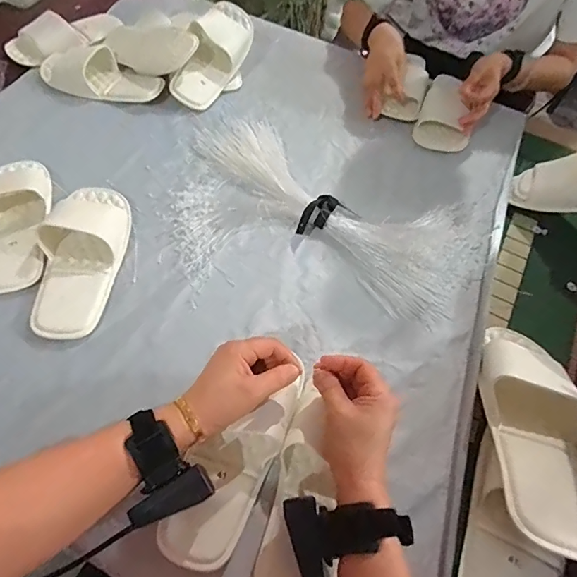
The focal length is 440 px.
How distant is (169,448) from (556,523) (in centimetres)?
34.6

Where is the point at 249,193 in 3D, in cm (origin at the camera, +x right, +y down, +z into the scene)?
(-5.9, -14.4, 66.7)

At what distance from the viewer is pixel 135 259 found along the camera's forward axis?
0.59 meters

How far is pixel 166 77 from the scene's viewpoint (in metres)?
0.78

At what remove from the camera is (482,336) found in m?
0.55

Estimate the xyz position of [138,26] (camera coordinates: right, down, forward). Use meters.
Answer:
(-0.291, -0.509, 0.854)

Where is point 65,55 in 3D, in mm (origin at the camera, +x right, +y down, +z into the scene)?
(-398, -417, 787)

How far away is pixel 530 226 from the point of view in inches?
27.26

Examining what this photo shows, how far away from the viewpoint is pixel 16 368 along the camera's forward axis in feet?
1.66

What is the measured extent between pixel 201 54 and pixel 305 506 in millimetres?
749

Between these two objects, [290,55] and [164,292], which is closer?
[164,292]

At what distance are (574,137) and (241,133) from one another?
0.61 m

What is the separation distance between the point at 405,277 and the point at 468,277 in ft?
0.30

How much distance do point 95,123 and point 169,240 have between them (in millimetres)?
308

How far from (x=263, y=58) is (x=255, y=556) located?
0.86m

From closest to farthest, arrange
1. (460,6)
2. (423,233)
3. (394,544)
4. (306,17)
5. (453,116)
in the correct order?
(394,544)
(423,233)
(453,116)
(460,6)
(306,17)

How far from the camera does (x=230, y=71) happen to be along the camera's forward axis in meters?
0.81

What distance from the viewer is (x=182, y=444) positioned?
0.39 metres

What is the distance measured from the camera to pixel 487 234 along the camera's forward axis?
2.167ft

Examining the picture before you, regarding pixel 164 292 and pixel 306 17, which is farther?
pixel 306 17

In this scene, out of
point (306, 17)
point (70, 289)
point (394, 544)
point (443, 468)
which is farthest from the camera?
point (306, 17)

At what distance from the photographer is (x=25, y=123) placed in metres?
0.74
